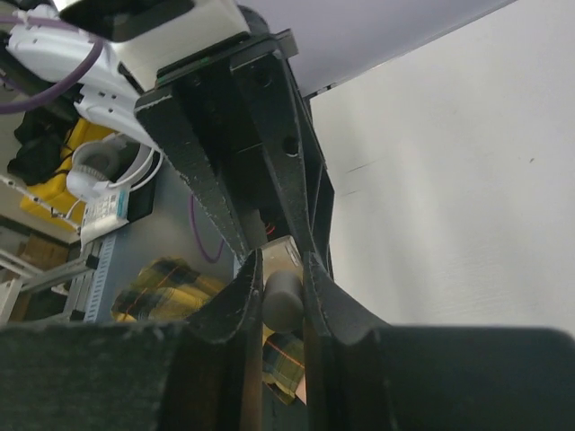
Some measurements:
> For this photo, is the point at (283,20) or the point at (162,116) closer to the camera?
The point at (162,116).
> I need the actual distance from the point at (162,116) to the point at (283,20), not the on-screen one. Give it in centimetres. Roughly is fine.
56 cm.
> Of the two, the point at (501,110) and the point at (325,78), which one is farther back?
The point at (325,78).
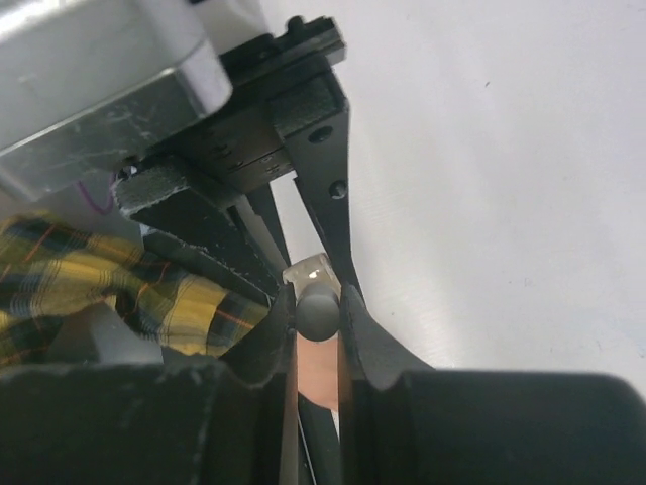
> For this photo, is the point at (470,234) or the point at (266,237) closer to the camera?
The point at (266,237).
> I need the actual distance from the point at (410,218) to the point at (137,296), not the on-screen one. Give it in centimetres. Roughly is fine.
29 cm.
